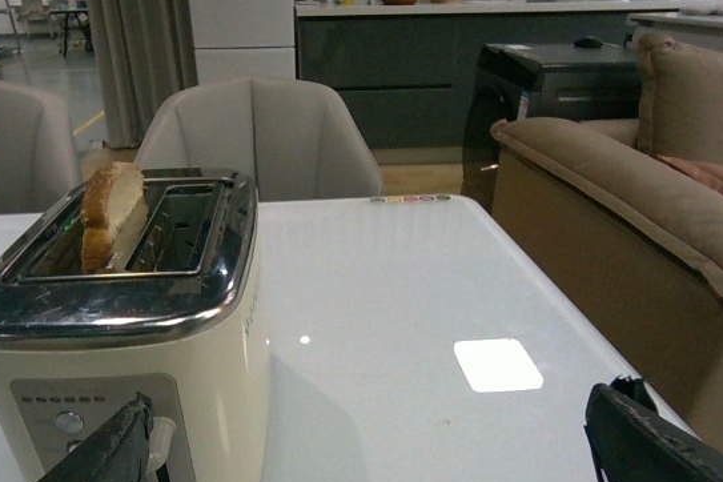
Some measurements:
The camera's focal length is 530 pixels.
What left-right shift would put the TCP in line with the bread seen at (x=113, y=215)?
[1] left: 5.0 in
[2] right: 5.0 in
[1]
Forward distance along the tool axis, fingertips to the bread seen at (x=113, y=215)?
[1] 9.1 in
[2] 4.8 in
[1]
